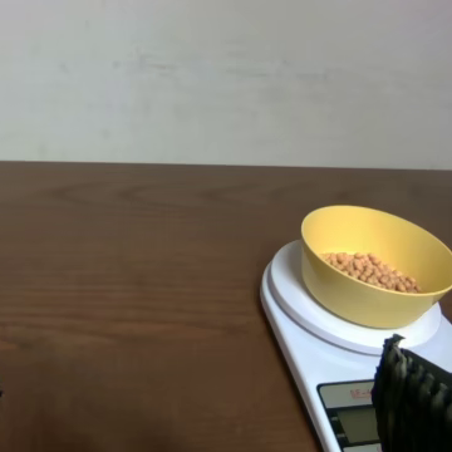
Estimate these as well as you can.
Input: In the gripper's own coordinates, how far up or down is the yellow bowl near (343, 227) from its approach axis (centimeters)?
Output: Down: 8.9 centimetres.
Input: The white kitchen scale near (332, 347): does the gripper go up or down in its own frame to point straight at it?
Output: Down.
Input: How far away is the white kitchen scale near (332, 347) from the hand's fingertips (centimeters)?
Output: 23.6 centimetres.
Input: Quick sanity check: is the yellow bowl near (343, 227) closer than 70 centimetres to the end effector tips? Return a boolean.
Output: True
